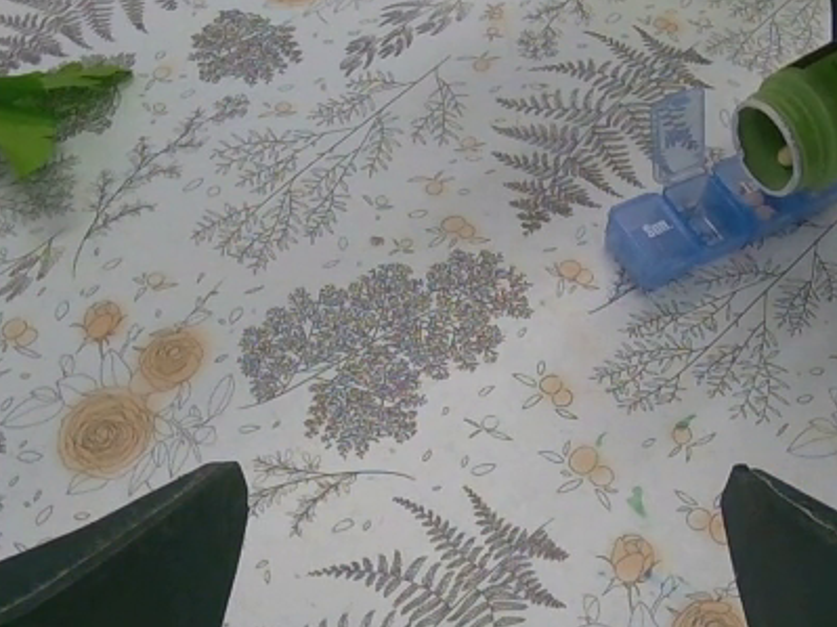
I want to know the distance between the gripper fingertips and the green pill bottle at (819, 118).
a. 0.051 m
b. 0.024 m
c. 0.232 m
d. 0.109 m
c.

